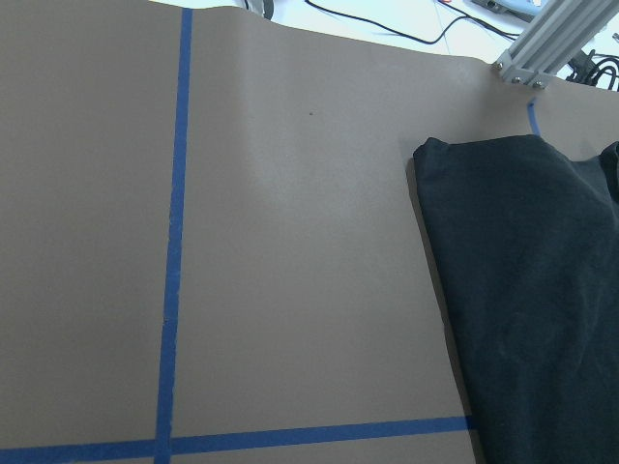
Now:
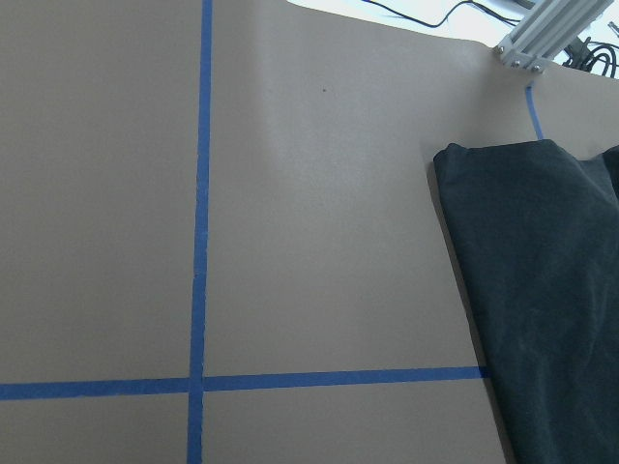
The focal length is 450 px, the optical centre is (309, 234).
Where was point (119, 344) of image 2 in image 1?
[77, 403]
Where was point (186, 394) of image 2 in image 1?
[151, 459]
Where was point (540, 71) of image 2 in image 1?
[542, 87]
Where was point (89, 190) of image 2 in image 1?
[50, 230]
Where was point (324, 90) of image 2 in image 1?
[311, 114]
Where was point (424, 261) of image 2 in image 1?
[420, 297]
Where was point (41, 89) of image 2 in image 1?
[3, 121]
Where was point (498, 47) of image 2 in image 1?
[497, 63]
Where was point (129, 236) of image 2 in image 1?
[92, 279]
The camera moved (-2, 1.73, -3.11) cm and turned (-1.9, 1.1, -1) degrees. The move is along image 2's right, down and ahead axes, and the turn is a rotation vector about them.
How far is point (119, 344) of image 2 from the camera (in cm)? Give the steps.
In image 1: (77, 403)
Lens distortion: small
With the camera's turn undone = (77, 403) rotated by (1.9, -1.1, 1) degrees = (66, 384)
Shift in x = 66 - 119 = -53 px
Pixels from centre = 66 - 309 = -243 px
Depth = (focal length * move right - pixels from centre * move ahead) / shift = (450 * (-2) - (-243) * (-3.11)) / (-53) = (-900 - 755.73) / (-53) = -1655.73 / (-53) = 31.2 cm
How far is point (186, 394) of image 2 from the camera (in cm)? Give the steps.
In image 1: (151, 459)
Lens distortion: small
With the camera's turn undone = (151, 459) rotated by (1.9, -1.1, 1) degrees = (140, 439)
Shift in x = 140 - 186 = -46 px
Pixels from centre = 140 - 309 = -169 px
Depth = (focal length * move right - pixels from centre * move ahead) / shift = (450 * (-2) - (-169) * (-3.11)) / (-46) = (-900 - 525.59) / (-46) = -1425.59 / (-46) = 31.0 cm
